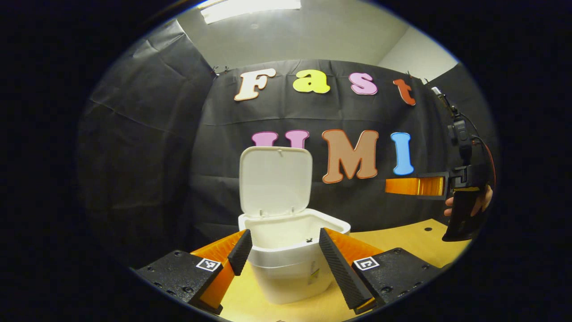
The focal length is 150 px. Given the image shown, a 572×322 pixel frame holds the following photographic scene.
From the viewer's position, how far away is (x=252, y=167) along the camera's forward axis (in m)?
0.33

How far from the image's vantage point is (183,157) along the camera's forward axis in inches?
25.55

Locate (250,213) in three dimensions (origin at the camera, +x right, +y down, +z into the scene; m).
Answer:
(-0.091, 0.151, 0.339)

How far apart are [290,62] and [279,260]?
1.17 metres

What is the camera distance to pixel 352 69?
675 millimetres

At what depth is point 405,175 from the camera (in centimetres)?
60.4

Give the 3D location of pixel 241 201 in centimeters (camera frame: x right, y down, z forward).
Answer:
(-11.2, 11.1, 33.2)

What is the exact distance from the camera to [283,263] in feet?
0.57

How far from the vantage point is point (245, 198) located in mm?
331

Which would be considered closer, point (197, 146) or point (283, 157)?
point (283, 157)

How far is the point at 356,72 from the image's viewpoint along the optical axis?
66.9 cm

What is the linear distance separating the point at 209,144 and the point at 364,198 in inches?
38.90

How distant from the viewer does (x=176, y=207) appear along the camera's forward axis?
1.849 ft

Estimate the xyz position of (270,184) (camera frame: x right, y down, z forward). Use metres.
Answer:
(-0.040, 0.062, 0.352)

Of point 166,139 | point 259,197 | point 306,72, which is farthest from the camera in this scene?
point 306,72

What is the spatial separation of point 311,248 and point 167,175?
2.305ft

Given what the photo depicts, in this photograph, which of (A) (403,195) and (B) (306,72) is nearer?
(A) (403,195)

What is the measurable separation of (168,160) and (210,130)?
372 millimetres

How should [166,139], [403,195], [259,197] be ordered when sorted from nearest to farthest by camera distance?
1. [259,197]
2. [166,139]
3. [403,195]

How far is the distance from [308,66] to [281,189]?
932mm

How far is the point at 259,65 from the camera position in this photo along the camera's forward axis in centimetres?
81.3

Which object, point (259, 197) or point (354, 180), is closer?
point (259, 197)

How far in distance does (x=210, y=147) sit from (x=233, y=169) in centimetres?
22.1
